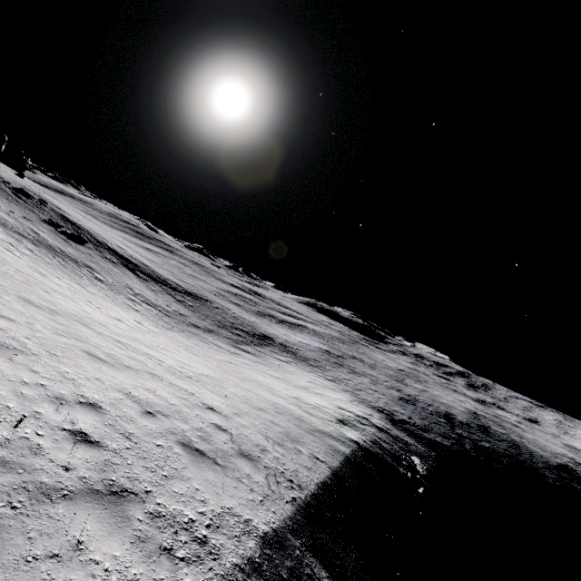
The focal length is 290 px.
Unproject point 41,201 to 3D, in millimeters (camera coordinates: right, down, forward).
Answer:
(-32597, -11697, 38000)

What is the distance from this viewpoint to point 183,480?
5109 mm

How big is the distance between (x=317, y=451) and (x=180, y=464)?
25.1ft

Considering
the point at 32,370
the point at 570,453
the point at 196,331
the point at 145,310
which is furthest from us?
the point at 570,453

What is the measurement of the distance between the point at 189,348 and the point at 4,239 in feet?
46.4

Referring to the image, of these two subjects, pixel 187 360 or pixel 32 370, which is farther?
pixel 187 360

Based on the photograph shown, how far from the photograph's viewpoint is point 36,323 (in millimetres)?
8148

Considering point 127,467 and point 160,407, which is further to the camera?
point 160,407

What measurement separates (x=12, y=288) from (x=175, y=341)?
451 inches

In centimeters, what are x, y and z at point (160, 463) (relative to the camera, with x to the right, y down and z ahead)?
(-231, 306, 514)

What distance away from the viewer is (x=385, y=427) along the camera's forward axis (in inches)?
1108

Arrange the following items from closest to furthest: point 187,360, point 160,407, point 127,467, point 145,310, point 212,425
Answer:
1. point 127,467
2. point 160,407
3. point 212,425
4. point 187,360
5. point 145,310

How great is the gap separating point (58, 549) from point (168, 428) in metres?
3.62

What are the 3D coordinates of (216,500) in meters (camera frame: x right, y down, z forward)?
(-1.32, 3.74, 5.16)

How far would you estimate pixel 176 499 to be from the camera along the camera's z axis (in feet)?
15.0

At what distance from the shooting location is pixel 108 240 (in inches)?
1829

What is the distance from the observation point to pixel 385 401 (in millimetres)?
39656

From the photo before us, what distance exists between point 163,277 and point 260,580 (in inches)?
1922

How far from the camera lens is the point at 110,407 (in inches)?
228

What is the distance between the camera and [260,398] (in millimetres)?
14844

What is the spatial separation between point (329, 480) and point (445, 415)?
4745 centimetres

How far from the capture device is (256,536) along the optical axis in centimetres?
492

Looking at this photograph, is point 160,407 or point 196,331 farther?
point 196,331
